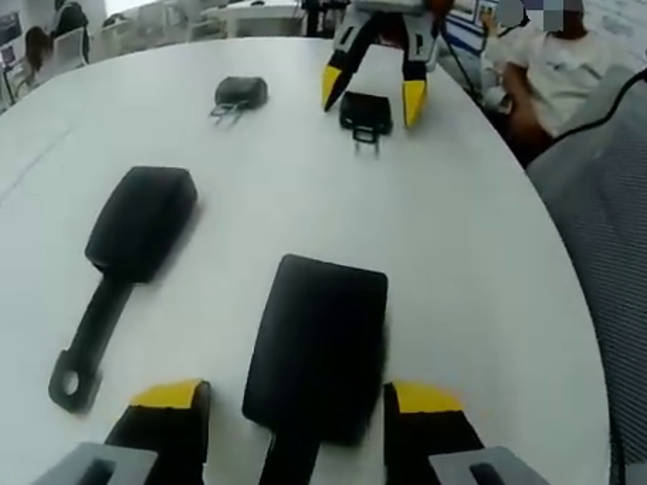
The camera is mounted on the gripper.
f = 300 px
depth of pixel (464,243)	19.1 centimetres
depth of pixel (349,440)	10.7 centimetres
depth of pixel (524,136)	67.7 centimetres
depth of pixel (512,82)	77.2 centimetres
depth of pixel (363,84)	37.2 centimetres
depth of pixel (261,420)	9.7 centimetres
